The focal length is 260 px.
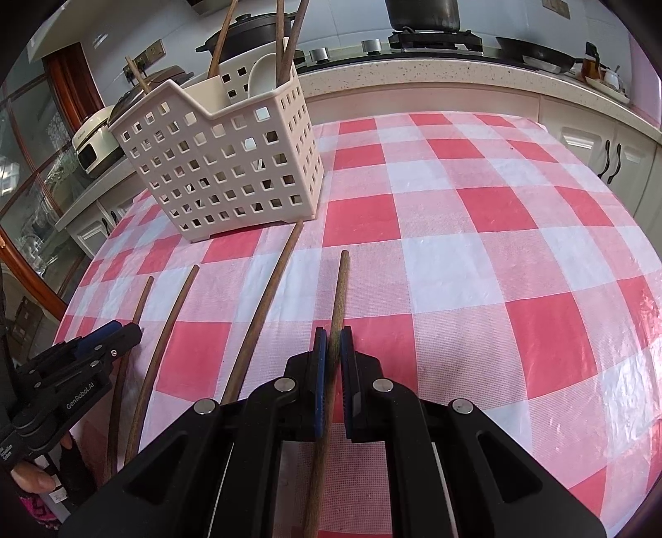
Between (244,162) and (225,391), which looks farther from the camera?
(244,162)

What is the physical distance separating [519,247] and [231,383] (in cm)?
20.4

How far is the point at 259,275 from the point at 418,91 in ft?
1.222

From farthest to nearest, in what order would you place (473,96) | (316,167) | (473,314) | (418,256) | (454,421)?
1. (473,96)
2. (316,167)
3. (418,256)
4. (473,314)
5. (454,421)

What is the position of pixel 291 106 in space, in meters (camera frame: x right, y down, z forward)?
(-0.029, -0.117, 0.150)

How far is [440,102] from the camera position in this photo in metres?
0.322

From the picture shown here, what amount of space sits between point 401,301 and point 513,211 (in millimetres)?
126

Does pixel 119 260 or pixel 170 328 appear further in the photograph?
pixel 119 260

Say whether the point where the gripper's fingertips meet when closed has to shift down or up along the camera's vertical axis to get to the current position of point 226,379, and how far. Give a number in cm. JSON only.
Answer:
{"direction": "down", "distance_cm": 2.6}

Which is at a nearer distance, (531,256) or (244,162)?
(531,256)

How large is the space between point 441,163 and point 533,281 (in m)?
0.154

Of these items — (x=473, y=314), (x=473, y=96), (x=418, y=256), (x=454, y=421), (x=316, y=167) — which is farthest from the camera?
(x=473, y=96)

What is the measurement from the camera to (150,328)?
17.2cm

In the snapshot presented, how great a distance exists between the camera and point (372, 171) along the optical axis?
23.7 centimetres

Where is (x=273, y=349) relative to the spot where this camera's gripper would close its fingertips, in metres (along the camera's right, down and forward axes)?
(-0.035, 0.007, 0.010)

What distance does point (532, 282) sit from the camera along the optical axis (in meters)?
0.123

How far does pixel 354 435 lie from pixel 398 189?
0.638 feet

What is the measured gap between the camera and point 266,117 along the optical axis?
0.138 m

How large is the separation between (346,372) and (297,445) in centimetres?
5.1

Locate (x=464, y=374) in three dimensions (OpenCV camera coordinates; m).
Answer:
(0.064, 0.049, 0.105)

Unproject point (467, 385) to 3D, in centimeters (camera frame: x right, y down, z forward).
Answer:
(6.4, 5.3, 10.1)

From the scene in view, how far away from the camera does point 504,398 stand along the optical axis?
3.56 inches

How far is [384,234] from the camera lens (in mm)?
177

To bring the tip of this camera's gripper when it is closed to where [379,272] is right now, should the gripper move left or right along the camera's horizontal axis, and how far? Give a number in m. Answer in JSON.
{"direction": "right", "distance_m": 0.028}

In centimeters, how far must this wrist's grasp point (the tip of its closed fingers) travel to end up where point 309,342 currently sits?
1.6

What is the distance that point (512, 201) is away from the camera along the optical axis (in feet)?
0.557

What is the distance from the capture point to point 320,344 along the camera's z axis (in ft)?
0.353
